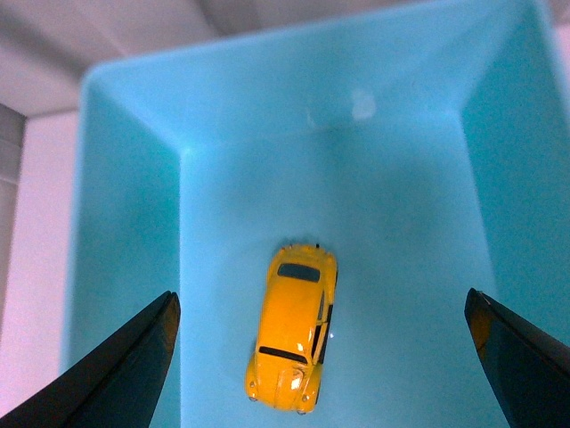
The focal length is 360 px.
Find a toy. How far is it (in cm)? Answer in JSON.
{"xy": [293, 338], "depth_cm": 19.7}
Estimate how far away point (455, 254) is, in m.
0.23
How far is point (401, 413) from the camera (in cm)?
21.7
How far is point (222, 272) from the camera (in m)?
0.26
